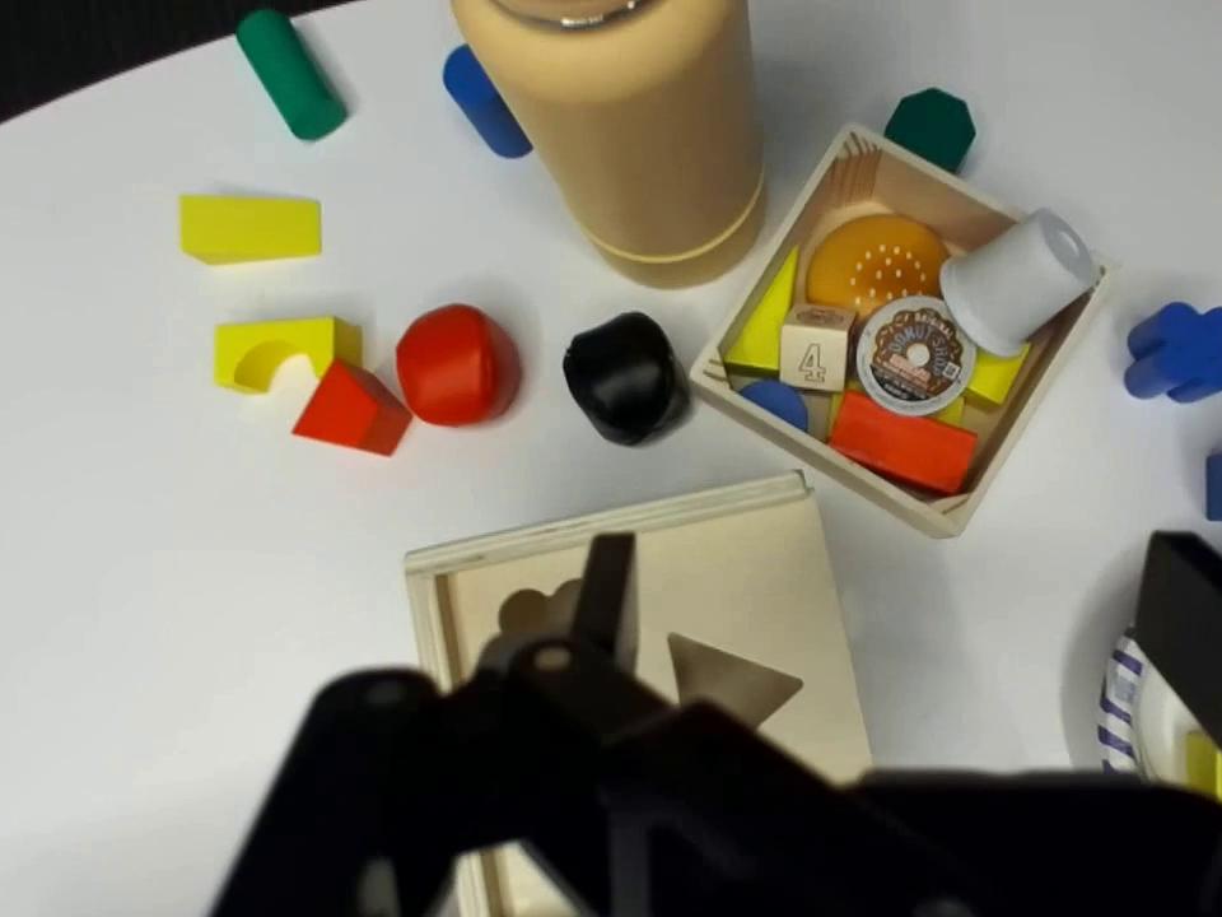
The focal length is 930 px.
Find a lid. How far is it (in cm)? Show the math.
Pixel: (914, 352)
Opposite edges: (880, 311), (945, 405)
Size in pixels = sqrt((945 - 880)^2 + (405 - 311)^2) = 114 px
Real size ≈ 5.0 cm
Distance from the camera = focal length * real size / size in pixels = 930 * 5.0 / 114 = 40.8 cm
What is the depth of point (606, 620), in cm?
12.7
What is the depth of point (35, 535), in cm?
48.8
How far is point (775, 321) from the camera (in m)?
0.432
